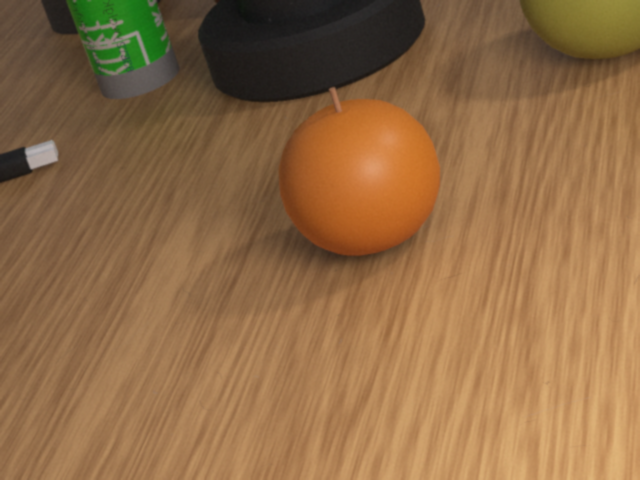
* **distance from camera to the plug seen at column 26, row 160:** 882mm
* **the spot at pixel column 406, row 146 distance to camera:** 672mm
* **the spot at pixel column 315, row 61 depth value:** 858mm
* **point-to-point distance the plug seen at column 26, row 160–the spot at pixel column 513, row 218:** 301mm
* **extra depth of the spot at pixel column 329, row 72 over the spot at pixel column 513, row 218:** 167mm
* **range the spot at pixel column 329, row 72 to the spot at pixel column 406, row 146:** 197mm
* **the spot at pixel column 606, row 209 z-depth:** 679mm
